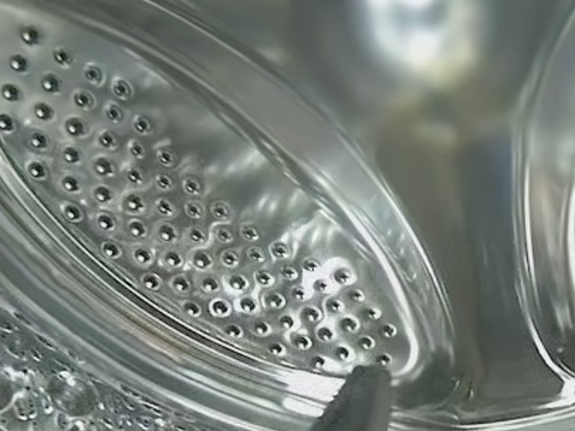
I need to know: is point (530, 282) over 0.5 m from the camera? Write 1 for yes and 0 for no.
0
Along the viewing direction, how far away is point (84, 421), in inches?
15
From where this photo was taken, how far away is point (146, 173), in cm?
39
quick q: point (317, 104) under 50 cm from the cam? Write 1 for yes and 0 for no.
1
